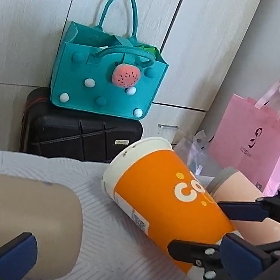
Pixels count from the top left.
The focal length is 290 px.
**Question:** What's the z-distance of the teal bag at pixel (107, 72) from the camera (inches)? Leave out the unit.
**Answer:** 28.9

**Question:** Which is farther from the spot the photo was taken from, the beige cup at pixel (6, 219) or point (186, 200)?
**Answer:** point (186, 200)

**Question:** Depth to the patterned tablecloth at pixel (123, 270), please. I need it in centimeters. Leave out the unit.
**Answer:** 24.1

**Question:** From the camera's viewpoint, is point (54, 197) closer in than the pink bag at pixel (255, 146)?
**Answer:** yes

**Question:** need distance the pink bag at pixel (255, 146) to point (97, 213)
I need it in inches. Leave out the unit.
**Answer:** 30.0

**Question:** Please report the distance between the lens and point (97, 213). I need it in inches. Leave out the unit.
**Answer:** 11.3

